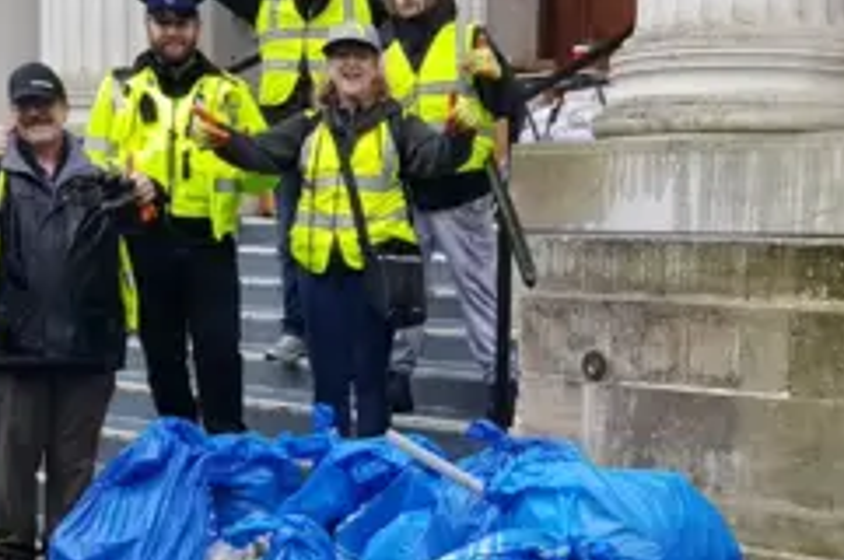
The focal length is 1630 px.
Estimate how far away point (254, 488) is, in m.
4.961
